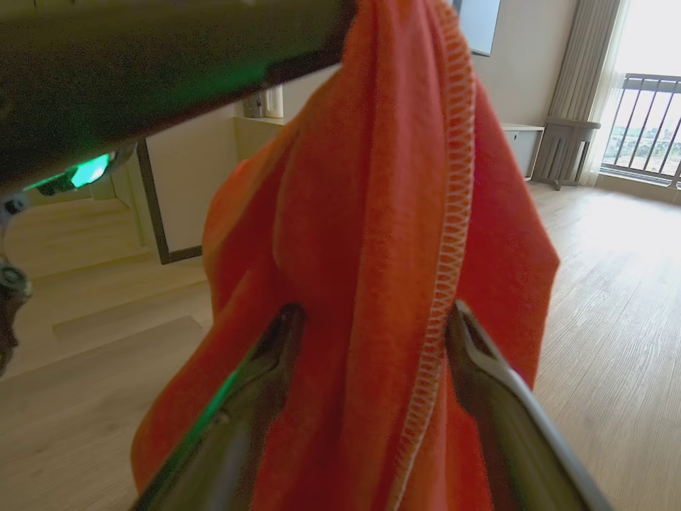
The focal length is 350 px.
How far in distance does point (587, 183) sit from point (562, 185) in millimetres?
304

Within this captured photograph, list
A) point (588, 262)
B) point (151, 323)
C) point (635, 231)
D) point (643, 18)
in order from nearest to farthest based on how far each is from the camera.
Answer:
point (151, 323) < point (588, 262) < point (635, 231) < point (643, 18)

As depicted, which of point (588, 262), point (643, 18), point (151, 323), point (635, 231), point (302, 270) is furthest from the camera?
point (643, 18)

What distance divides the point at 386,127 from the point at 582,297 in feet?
4.775

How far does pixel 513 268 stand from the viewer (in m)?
0.112

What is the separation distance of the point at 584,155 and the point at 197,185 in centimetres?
323.1

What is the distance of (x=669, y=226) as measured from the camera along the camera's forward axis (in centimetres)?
208.0

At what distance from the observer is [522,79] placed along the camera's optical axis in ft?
8.443

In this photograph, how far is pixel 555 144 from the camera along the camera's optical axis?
2937 millimetres

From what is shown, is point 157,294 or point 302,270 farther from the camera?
point 157,294

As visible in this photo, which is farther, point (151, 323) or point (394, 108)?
point (151, 323)

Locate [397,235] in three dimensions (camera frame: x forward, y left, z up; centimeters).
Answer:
(8.9, -1.5, 0.5)

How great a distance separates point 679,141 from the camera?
2.670 metres

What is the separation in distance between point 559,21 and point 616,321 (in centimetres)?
272.7

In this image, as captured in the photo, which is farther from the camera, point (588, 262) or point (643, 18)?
point (643, 18)

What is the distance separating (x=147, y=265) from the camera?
1.347m

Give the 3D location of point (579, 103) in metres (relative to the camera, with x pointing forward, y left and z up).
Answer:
(2.786, -2.039, 1.300)

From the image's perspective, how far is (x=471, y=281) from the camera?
11.2 centimetres

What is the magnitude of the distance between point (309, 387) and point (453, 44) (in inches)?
4.13

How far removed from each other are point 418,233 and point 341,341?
0.040 m

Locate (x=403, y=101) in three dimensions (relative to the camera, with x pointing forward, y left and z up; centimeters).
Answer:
(8.4, -1.5, 3.8)

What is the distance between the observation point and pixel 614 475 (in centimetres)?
61.4

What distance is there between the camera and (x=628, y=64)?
275.9cm
